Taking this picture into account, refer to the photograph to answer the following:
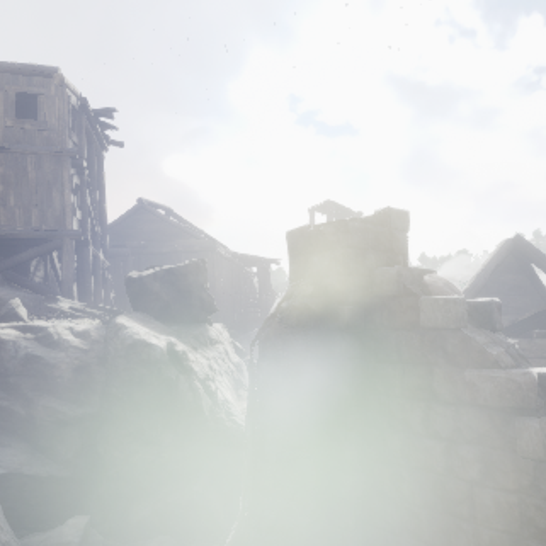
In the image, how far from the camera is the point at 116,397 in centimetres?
1202

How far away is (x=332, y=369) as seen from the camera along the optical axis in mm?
7032

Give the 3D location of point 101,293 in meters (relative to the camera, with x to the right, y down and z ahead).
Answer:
(-7.26, 1.03, 23.83)

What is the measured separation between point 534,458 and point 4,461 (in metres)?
10.2

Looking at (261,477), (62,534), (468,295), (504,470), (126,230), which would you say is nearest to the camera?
(504,470)

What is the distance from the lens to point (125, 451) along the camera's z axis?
1190 centimetres

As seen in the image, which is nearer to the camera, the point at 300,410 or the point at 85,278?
the point at 300,410

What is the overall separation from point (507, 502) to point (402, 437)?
144 cm

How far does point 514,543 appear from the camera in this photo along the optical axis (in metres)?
5.10

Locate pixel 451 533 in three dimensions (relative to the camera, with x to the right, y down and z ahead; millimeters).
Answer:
(1991, 2907, 5670)

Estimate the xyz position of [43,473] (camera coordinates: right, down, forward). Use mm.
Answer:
(-4730, 4230, 11281)

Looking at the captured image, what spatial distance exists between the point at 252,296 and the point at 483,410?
1731 inches

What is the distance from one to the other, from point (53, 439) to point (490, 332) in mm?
9639

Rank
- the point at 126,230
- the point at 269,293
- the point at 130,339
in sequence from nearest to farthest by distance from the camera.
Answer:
the point at 130,339
the point at 126,230
the point at 269,293

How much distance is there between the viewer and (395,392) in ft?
21.3

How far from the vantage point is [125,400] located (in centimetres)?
1200

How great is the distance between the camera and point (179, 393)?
12.2m

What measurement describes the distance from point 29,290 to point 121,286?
16.6 m

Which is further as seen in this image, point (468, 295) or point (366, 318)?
point (468, 295)

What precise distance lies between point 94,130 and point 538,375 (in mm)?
22647

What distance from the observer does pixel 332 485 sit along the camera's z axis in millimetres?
6797

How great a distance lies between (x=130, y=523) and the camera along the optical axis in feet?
37.8

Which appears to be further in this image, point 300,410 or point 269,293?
point 269,293
